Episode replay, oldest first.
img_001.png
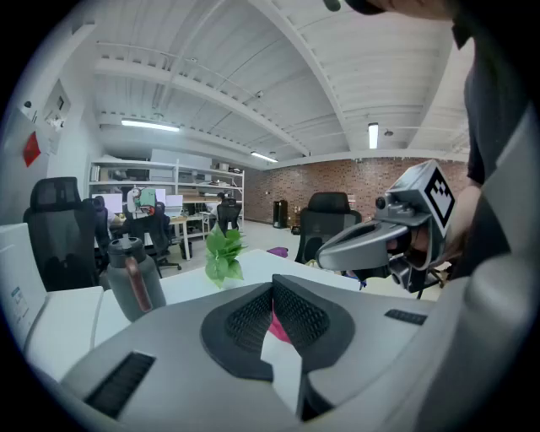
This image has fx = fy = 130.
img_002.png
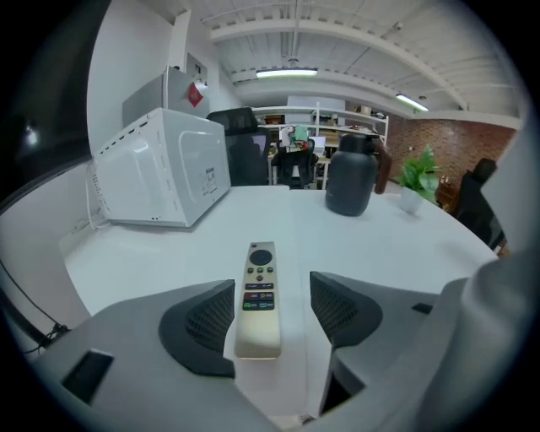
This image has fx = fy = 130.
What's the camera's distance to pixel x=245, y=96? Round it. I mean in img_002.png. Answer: 9 feet
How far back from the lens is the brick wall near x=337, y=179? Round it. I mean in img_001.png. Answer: 13 feet
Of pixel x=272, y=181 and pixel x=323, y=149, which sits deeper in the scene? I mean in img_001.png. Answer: pixel x=272, y=181
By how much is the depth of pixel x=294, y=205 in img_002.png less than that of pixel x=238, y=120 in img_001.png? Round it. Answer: 7 feet
